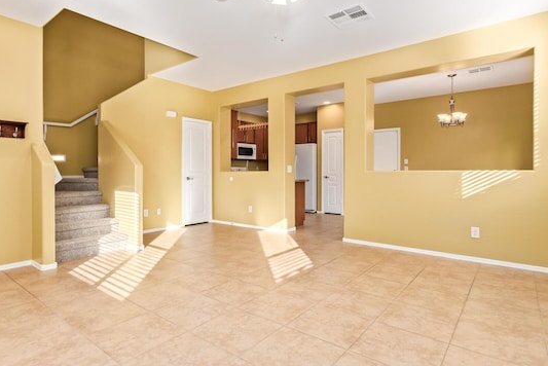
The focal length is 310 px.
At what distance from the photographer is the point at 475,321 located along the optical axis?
2349mm

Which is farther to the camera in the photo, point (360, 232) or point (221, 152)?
point (221, 152)

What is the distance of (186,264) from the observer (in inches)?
141

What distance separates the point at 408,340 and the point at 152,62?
5.71 m

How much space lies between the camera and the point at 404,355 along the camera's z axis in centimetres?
190

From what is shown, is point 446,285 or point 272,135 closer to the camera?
point 446,285

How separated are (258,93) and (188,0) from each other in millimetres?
2840

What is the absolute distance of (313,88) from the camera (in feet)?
16.7

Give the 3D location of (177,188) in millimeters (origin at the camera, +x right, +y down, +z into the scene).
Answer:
(-1840, 102, 5841)

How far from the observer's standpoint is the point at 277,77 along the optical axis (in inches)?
216

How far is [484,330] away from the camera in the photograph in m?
2.22

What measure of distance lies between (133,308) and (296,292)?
1.36 meters

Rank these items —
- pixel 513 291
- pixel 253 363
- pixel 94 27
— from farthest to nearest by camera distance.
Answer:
1. pixel 94 27
2. pixel 513 291
3. pixel 253 363

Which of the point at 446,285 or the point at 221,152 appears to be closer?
the point at 446,285

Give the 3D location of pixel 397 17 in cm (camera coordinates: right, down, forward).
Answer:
(134, -180, 341)

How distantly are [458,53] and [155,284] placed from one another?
4273 millimetres

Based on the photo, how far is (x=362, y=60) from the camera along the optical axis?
452 centimetres

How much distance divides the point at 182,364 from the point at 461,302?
2245 mm

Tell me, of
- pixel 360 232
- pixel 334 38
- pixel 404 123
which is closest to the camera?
pixel 334 38

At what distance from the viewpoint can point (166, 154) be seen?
5.67m

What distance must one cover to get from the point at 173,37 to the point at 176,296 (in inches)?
119

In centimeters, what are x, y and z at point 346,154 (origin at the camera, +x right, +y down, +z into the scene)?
(109, -43, 474)

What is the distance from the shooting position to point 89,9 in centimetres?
307
